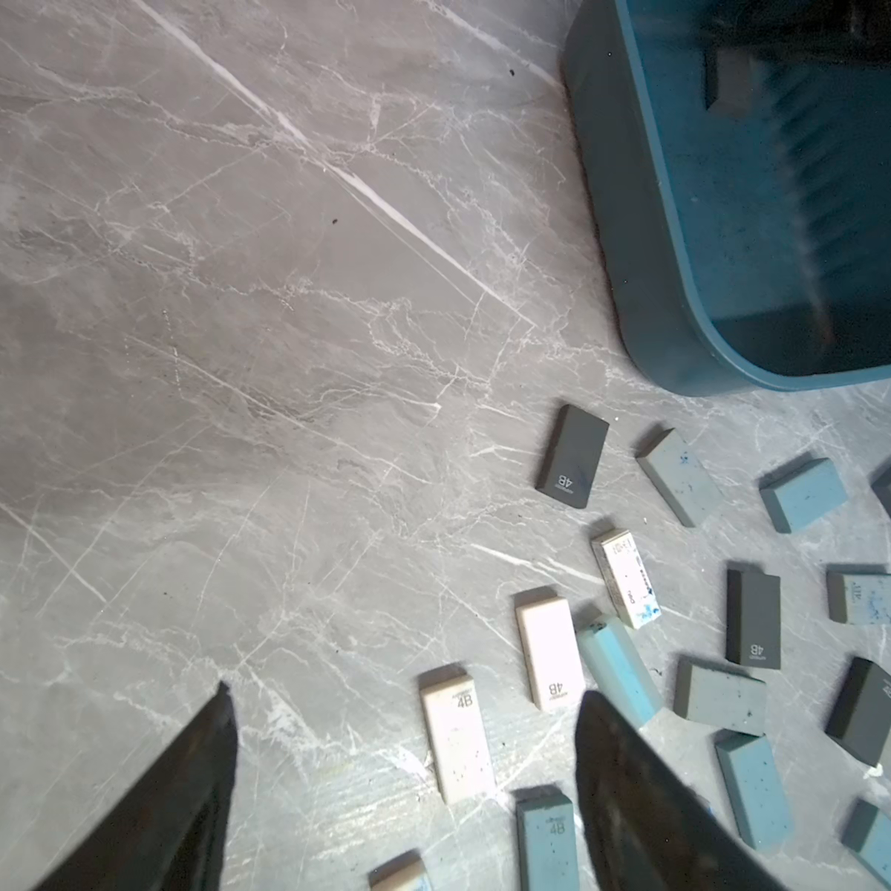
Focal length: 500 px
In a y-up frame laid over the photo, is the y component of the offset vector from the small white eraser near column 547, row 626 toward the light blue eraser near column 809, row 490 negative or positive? positive
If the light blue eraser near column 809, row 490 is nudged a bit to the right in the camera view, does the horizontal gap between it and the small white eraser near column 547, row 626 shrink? no
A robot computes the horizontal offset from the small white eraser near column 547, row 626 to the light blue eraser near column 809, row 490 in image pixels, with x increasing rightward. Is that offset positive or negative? positive
